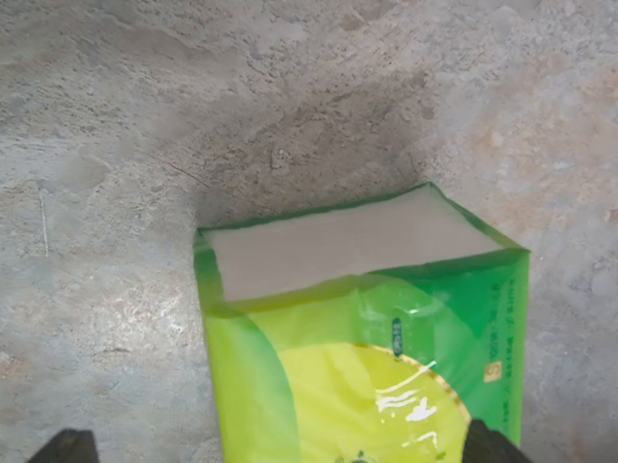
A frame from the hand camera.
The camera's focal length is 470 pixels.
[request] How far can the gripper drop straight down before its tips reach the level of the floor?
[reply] 0.092 m
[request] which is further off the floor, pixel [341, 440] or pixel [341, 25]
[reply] pixel [341, 440]
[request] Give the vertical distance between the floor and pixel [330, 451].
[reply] 0.064 m
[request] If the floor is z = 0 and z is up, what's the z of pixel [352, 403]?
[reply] 0.063 m
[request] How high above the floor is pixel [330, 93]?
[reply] 0.000 m
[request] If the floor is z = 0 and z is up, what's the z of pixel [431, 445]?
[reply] 0.066 m
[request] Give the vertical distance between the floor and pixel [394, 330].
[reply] 0.063 m
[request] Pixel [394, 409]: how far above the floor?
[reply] 0.064 m
